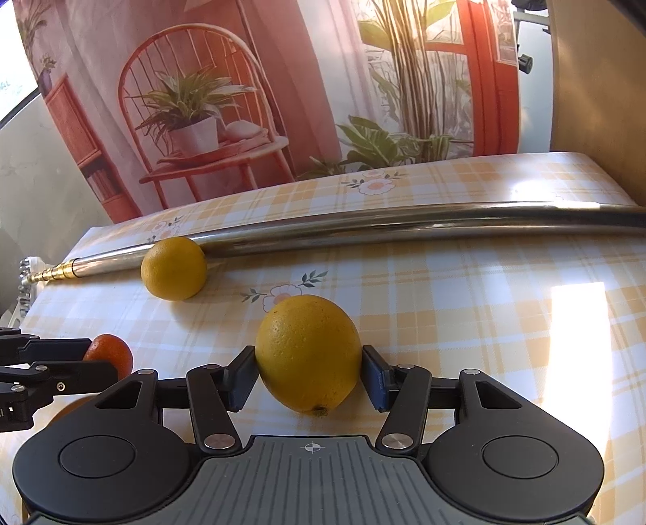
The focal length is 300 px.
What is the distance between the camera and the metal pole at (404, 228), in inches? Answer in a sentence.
I'd estimate 8.5 inches.
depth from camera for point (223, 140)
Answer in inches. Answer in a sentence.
That's 24.8 inches.
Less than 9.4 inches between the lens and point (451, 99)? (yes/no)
no
